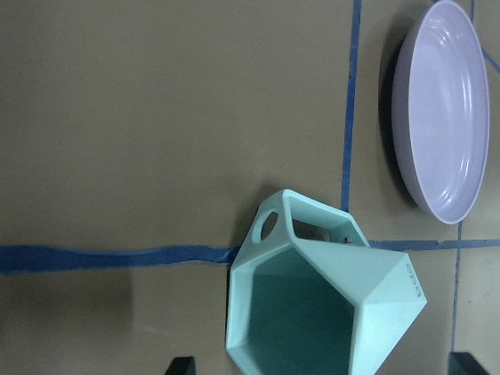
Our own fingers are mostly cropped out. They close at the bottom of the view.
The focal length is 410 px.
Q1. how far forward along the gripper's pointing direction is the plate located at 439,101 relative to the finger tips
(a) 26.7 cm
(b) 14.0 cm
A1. (a) 26.7 cm

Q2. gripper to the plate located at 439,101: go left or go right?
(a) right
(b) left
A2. (a) right

